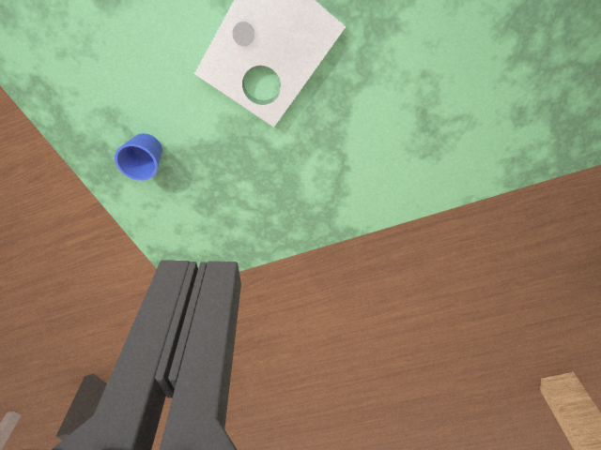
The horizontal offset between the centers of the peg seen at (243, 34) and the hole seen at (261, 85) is 5.1 cm.
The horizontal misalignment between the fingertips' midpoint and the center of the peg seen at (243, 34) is 2.5 cm.
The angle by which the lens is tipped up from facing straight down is 37 deg.
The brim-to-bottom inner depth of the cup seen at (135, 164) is 3.5 cm.
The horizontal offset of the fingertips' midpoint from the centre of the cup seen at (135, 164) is 17.7 cm.
